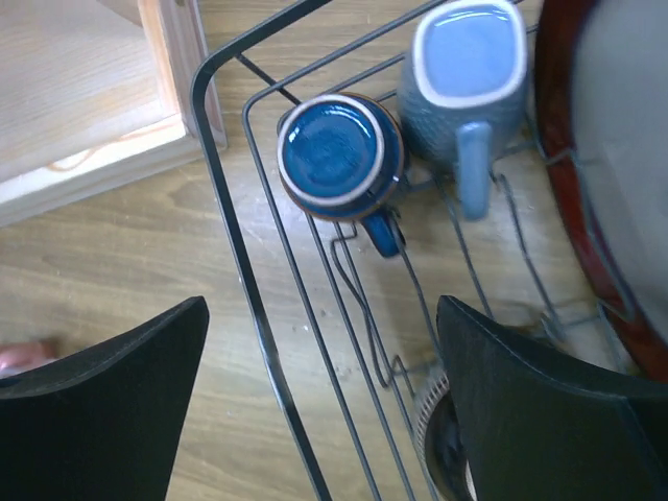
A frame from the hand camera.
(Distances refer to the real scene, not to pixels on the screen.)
distance from point column 28, row 184 to point column 112, row 54?
Answer: ~4.9 inches
distance from point column 45, row 252 to point column 391, row 181?
Answer: ~14.0 inches
distance from point column 330, row 186 to point column 383, row 375?
Answer: ~6.5 inches
Find the depth of point column 391, row 181.
Answer: ~7.6 inches
Along the viewing direction, how far away is point column 28, row 184?
Answer: ~12.2 inches
What is the range offset of point column 112, row 54 behind point column 330, row 186?
Answer: ~5.9 inches
Depth of point column 45, row 252 from the viewer?
Answer: ~15.0 inches
